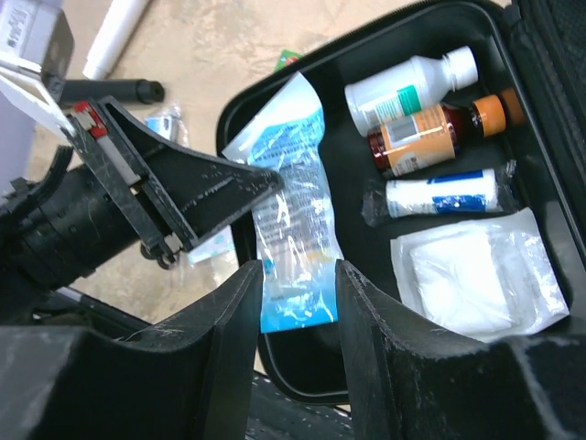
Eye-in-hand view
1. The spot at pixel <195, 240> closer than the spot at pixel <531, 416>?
no
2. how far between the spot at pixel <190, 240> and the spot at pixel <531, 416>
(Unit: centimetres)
20.4 centimeters
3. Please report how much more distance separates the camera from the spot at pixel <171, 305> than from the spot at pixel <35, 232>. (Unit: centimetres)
23.7 centimeters
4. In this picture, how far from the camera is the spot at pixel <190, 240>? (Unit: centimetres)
21.5 centimeters
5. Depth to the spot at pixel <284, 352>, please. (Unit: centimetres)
28.6 centimeters
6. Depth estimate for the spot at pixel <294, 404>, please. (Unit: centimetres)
34.6 centimeters
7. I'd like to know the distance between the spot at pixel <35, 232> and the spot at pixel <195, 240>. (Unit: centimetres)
8.1 centimeters
